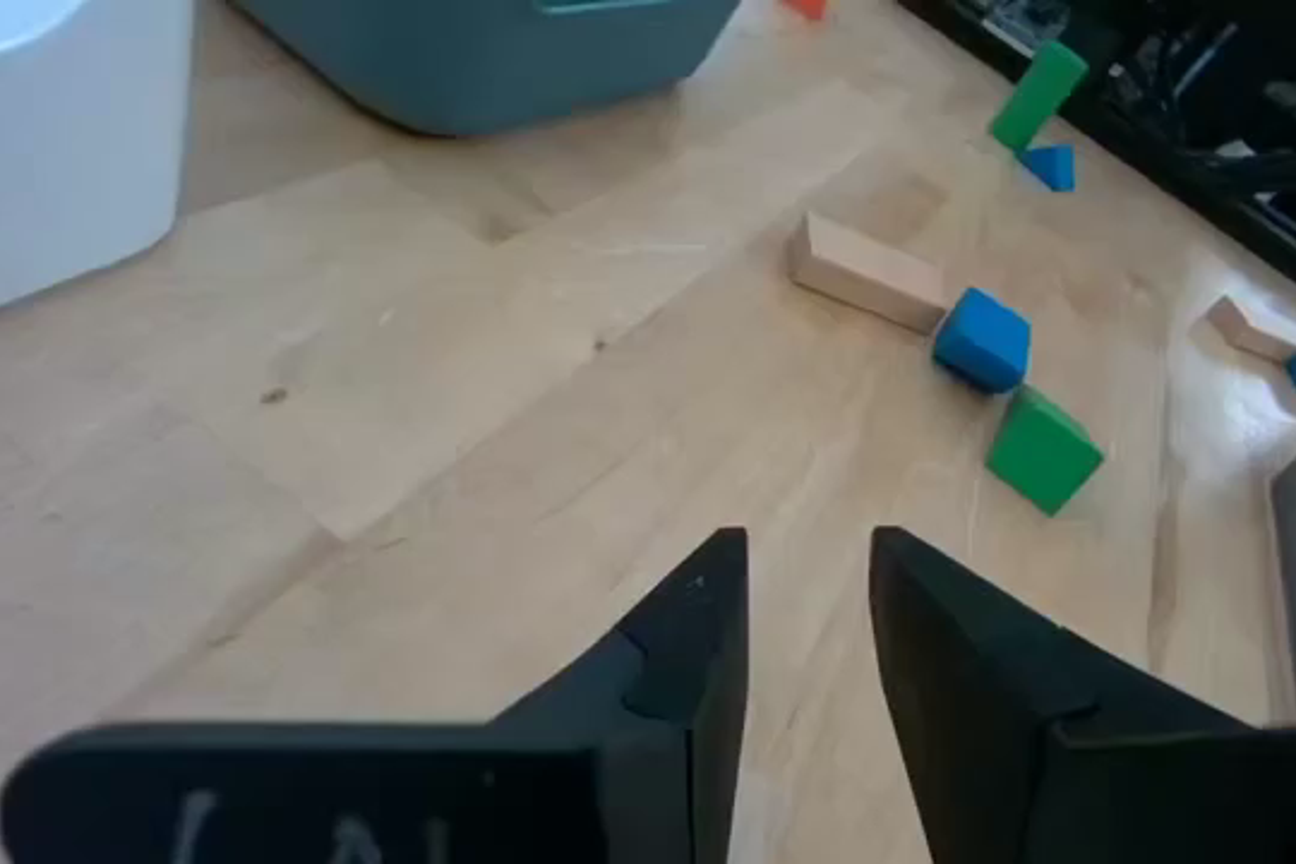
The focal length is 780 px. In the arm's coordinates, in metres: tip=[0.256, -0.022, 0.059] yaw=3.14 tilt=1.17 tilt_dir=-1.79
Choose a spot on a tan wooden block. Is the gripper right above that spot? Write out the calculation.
Tan wooden block: pixel (865, 274)
Going straight down, the gripper lands at: (629, 750)
Error right in the picture ~ 0.068 m
Error up in the picture ~ 0.182 m
Picture right, in the arm's axes = (cos(yaw), sin(yaw)) = (cos(3.14), sin(3.14)) = (-1.000, 0.002)
Picture up, in the arm's axes = (-sin(yaw), cos(yaw)) = (-0.002, -1.000)
Move = error right * picture right + error up * picture up = 0.068 * (-1.000, 0.002) + 0.182 * (-0.002, -1.000) = (-0.068, -0.182) m
Target = tip + move = (0.256, -0.022) + (-0.068, -0.182) = (0.188, -0.204) m
Length of the move = sqrt((-0.068)**2 + (-0.182)**2) = 0.194 m
Lined up (within 0.02 m)? 0.194 >= 0.02, so no
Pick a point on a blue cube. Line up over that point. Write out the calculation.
Blue cube: pixel (982, 334)
Going straight down, the gripper lands at: (629, 750)
Error right in the picture ~ 0.112 m
Error up in the picture ~ 0.163 m
Picture right, in the arm's axes = (cos(yaw), sin(yaw)) = (cos(3.14), sin(3.14)) = (-1.000, 0.002)
Picture up, in the arm's axes = (-sin(yaw), cos(yaw)) = (-0.002, -1.000)
Move = error right * picture right + error up * picture up = 0.112 * (-1.000, 0.002) + 0.163 * (-0.002, -1.000) = (-0.112, -0.163) m
Target = tip + move = (0.256, -0.022) + (-0.112, -0.163) = (0.144, -0.185) m
Length of the move = sqrt((-0.112)**2 + (-0.163)**2) = 0.198 m
Lined up already (within 0.02 m)? 0.198 >= 0.02, so no
